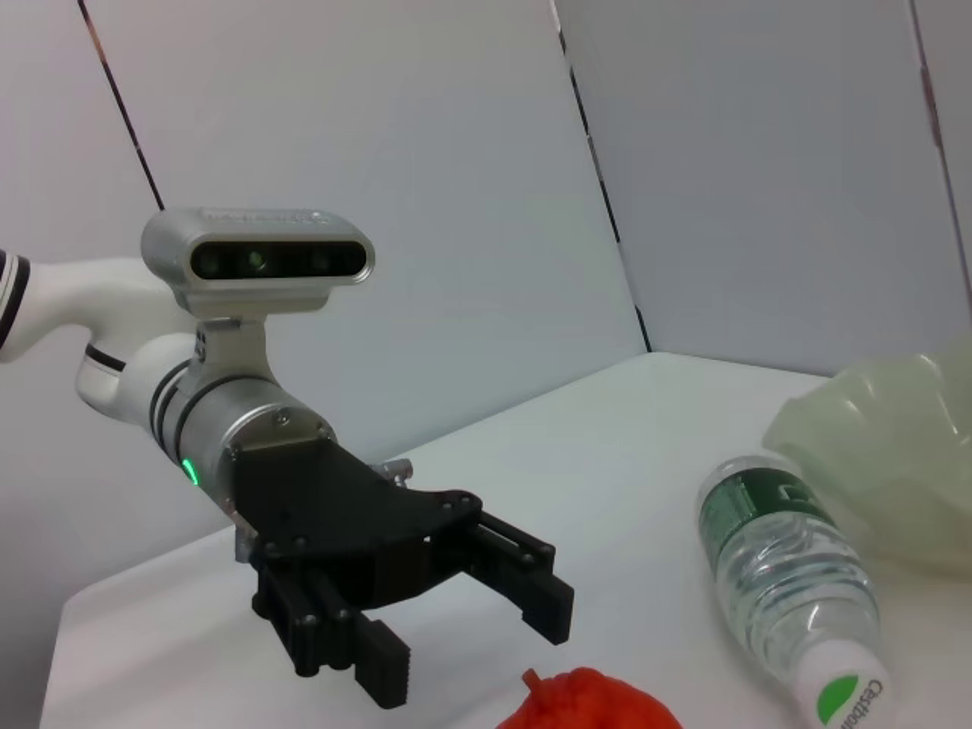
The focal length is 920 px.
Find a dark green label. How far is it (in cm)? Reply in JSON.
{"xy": [760, 498], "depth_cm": 41.0}
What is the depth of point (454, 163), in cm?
84.8
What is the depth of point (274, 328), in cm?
80.3
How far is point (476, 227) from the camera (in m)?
0.864
